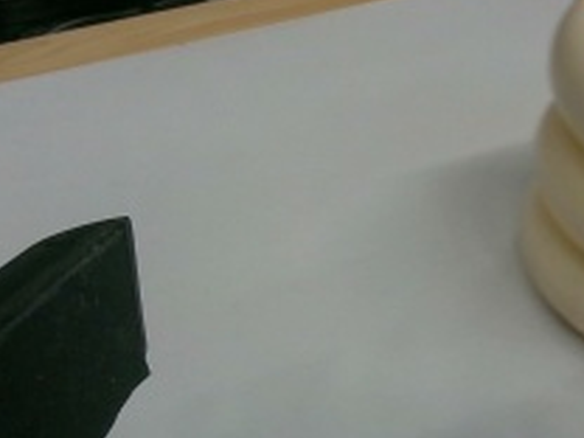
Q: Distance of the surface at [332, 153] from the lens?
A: 28.4 cm
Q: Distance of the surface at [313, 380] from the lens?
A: 19.8 cm
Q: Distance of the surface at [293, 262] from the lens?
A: 23.8 cm
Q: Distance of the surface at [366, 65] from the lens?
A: 33.6 cm
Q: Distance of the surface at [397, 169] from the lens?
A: 26.9 cm
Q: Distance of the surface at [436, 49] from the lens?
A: 34.0 cm
